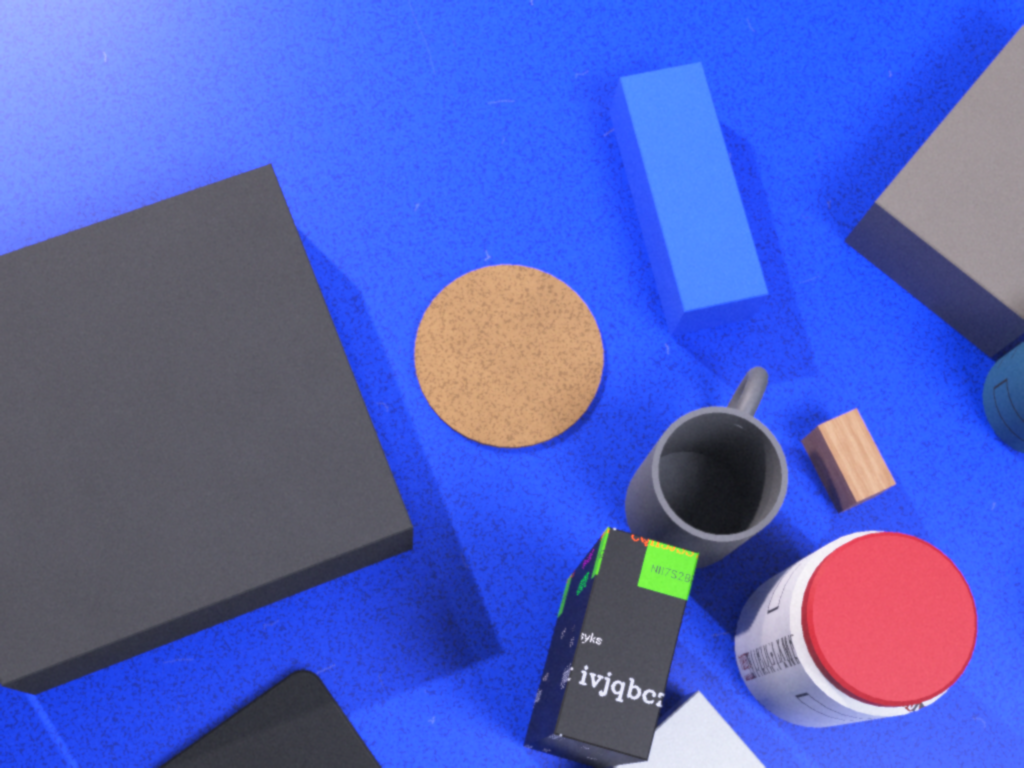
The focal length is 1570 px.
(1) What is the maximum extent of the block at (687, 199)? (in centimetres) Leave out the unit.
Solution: 14.1
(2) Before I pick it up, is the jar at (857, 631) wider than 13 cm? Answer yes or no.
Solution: no
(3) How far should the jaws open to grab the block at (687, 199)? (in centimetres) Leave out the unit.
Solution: 5.9
